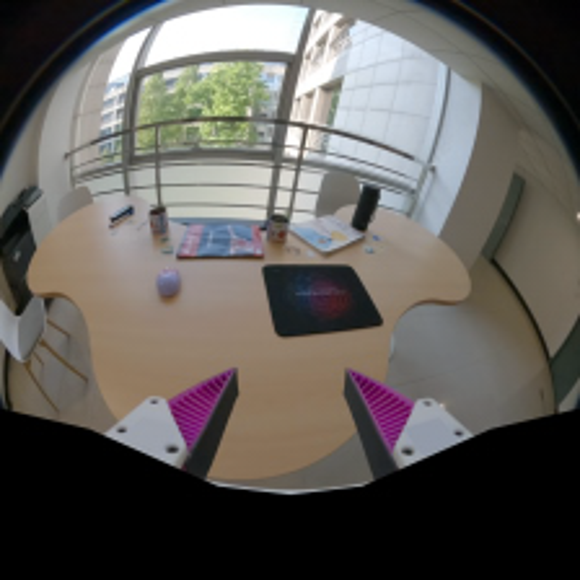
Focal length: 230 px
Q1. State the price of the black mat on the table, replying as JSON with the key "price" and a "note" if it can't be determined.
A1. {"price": null, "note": "The price can't be told from the photo."}

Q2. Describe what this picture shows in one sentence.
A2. A wide-angle view from behind two gripper fingers shows a curved wooden table holding a dark mat, a round purple object, cups and printed items, in front of a large window with a metal railing.

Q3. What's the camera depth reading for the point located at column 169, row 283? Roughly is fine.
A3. Roughly 506 mm.

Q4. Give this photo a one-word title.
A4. Tabletop

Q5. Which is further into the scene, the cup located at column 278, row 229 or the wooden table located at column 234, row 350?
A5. It would be the cup.

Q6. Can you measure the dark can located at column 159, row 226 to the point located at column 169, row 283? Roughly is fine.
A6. My estimate is 320 mm.

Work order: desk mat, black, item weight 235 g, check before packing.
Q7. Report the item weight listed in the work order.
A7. 235 g

